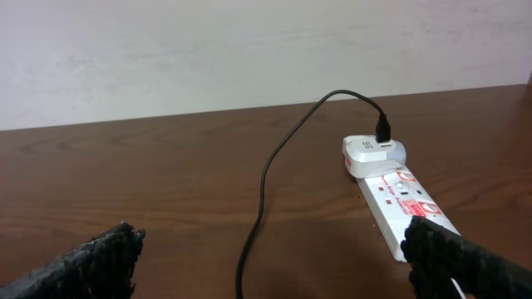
(1) Advance the TCP 10 centimeters along its approach direction: would it remain short of the socket at pixel (x=406, y=199)? Yes or no?
Solution: yes
(2) Q: lateral offset of the socket at pixel (x=406, y=199) from the end effector's fingertips. Report lengths in cm. Tell me briefly.
Solution: 16 centimeters to the right, more or less.
